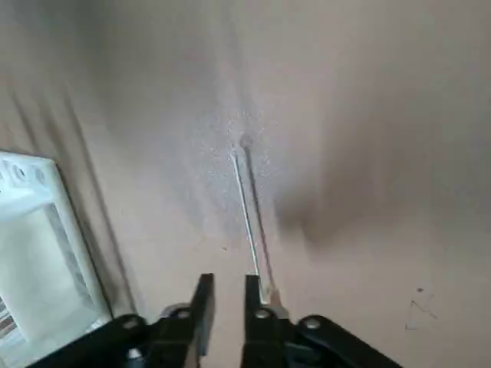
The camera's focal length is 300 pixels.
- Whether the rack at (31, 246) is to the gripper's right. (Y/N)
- N
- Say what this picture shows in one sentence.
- A black gripper is positioned near a thin, pale stick on a beige surface, with part of a white plastic item at the left.
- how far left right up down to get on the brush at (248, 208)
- right: 0.9 centimetres, then up: 3.8 centimetres
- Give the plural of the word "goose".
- Geese
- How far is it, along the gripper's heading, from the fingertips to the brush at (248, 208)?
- 2.6 centimetres
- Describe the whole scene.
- A black two-fingered gripper reaches in from the bottom edge over a plain, pinkish-beige surface. A thin, light-coloured stick with a faint, wispy patch around its far end lies just beyond the fingers. Part of a white plastic item with raised edges is visible at the left, and soft shadows fall across the surface.
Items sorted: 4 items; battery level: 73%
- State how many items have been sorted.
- 4 items have been sorted.
